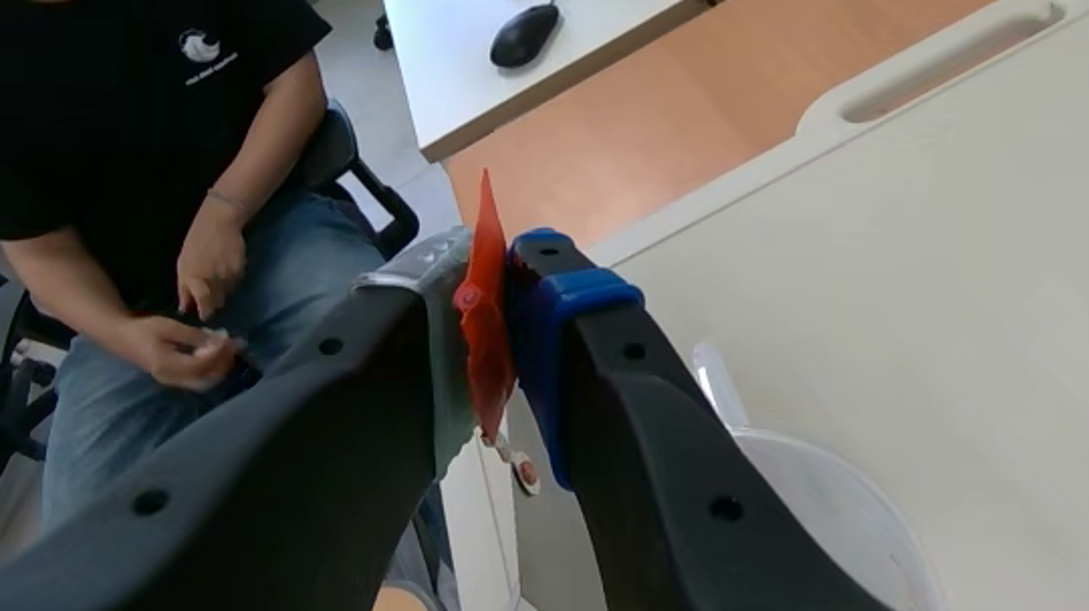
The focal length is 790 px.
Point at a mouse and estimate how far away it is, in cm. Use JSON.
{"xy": [519, 43], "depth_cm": 87.8}
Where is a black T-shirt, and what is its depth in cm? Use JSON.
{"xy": [93, 113], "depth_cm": 96.6}
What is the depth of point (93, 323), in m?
0.988
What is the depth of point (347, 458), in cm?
8.6
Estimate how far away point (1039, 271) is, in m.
0.274
